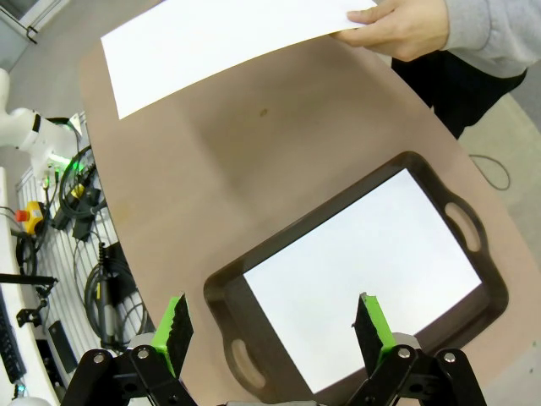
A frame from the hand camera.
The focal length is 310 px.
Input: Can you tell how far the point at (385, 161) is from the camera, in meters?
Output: approximately 0.450 m
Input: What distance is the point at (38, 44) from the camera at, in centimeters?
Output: approximately 254.6 cm
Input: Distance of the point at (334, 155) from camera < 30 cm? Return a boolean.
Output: false
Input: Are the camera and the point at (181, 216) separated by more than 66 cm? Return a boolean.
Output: false
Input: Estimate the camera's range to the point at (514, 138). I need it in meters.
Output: approximately 1.218 m
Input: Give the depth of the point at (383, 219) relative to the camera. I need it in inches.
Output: approximately 16.8 in
